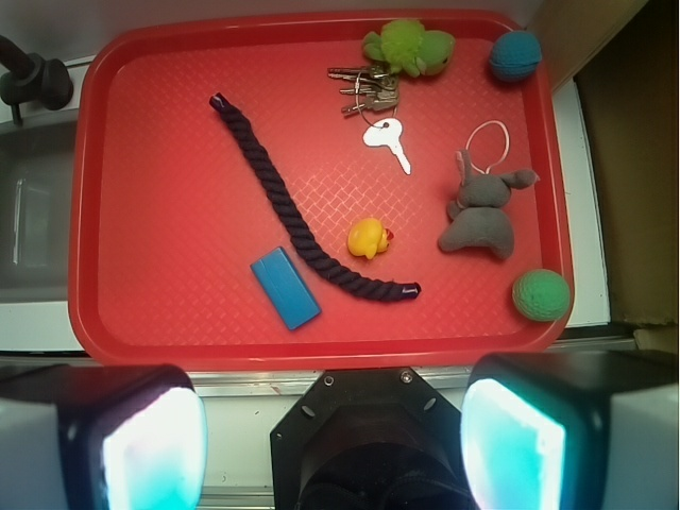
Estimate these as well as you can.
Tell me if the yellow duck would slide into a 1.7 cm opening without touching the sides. no
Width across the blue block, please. approx. 3 cm
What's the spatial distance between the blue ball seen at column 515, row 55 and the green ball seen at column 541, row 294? approx. 20 cm
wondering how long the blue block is approx. 7 cm
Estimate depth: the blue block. approx. 30 cm
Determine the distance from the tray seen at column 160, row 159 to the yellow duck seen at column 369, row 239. approx. 21 cm
